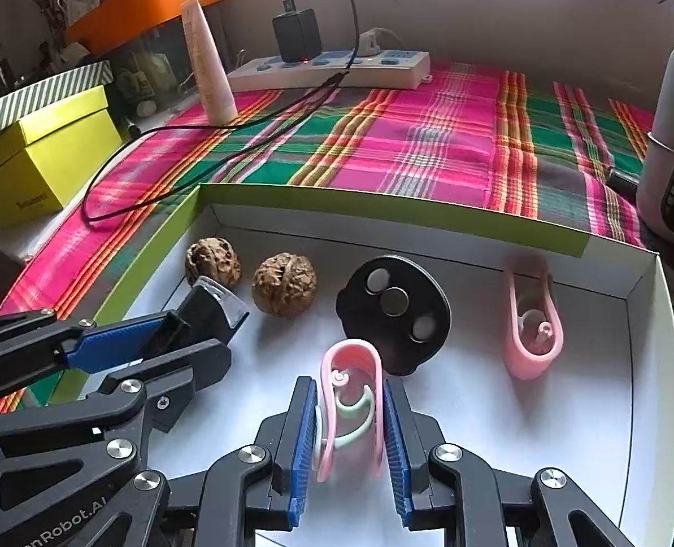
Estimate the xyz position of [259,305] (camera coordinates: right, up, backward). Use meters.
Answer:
(-0.034, -0.014, -0.149)

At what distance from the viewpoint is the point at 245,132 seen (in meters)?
0.307

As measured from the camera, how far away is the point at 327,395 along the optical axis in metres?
0.109

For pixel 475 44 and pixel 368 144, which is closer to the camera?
pixel 368 144

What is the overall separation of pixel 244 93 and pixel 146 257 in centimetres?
32.5

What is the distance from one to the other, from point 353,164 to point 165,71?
0.400m

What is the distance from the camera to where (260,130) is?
304mm

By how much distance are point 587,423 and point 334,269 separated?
0.136m

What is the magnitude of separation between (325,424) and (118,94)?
0.602 m

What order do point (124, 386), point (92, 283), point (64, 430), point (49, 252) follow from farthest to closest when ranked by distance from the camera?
point (49, 252) → point (92, 283) → point (124, 386) → point (64, 430)

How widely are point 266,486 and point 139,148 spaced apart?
1.363 feet

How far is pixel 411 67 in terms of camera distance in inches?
11.88

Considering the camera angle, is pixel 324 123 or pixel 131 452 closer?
pixel 131 452

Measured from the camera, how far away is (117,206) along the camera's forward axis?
27.0 centimetres

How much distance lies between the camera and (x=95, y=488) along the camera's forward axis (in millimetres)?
53

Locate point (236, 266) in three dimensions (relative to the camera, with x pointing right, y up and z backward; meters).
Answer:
(-0.050, 0.004, -0.168)

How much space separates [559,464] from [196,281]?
16.6 cm

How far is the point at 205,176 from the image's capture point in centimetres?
26.4

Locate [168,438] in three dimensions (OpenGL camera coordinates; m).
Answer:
(-0.076, -0.072, -0.129)

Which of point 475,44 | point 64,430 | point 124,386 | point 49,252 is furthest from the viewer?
point 475,44

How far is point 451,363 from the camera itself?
0.430 feet

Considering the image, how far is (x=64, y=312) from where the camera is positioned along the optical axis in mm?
198
